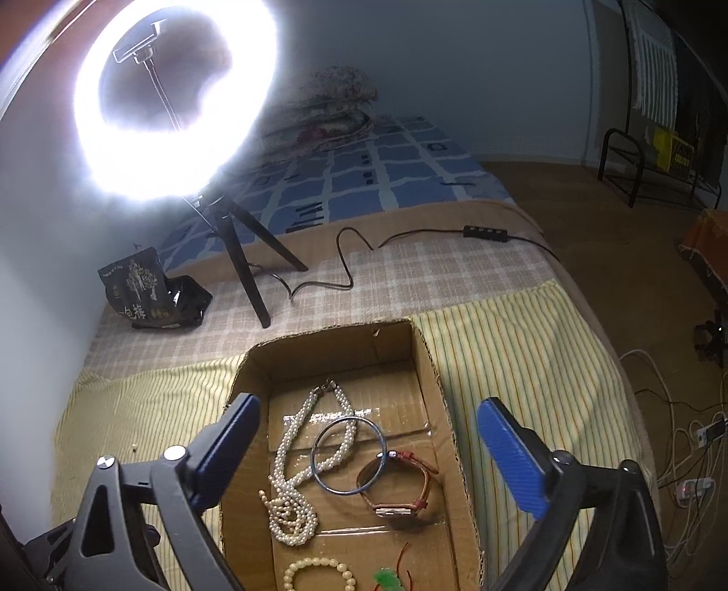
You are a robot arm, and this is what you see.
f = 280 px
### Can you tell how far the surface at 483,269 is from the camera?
The depth is 0.350 meters.

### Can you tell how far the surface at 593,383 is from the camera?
The depth is 0.211 meters.

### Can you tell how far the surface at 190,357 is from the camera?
The depth is 0.353 meters.

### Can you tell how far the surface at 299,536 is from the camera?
The depth is 0.177 meters.

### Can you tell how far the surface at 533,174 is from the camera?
The depth is 1.223 meters.

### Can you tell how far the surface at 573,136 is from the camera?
The depth is 1.144 meters.

